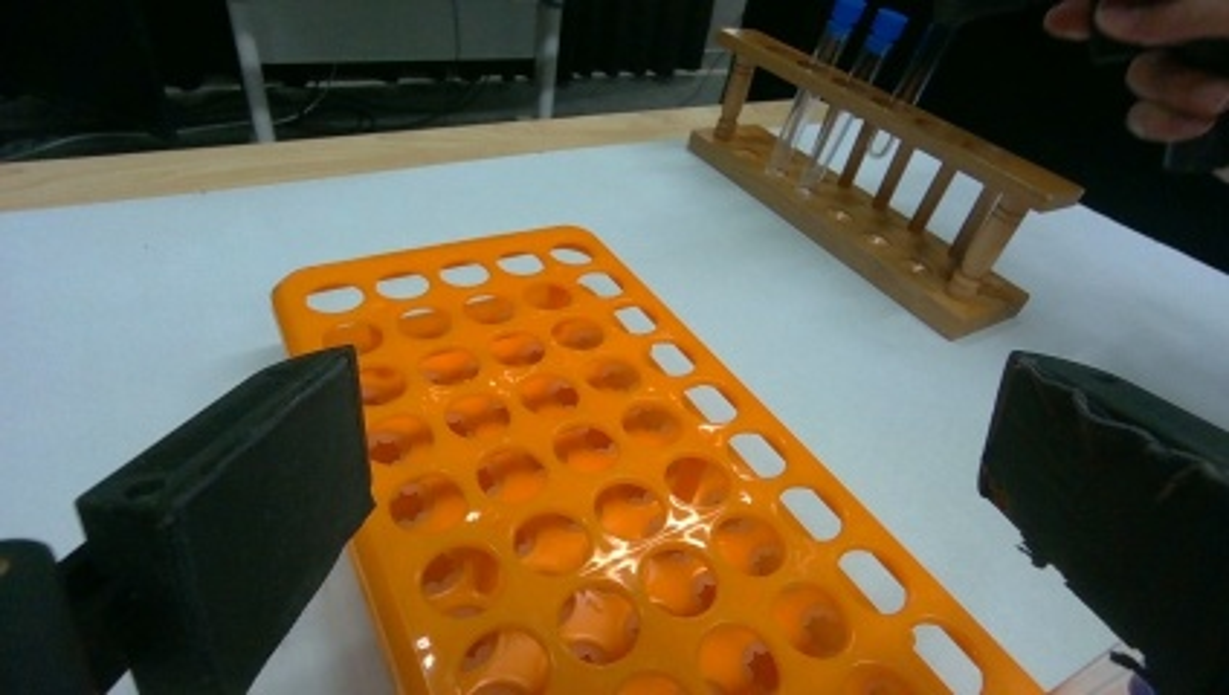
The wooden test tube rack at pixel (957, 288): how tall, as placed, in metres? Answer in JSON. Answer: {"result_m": 0.085}
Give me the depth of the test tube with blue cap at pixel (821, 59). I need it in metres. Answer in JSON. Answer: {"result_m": 0.384}
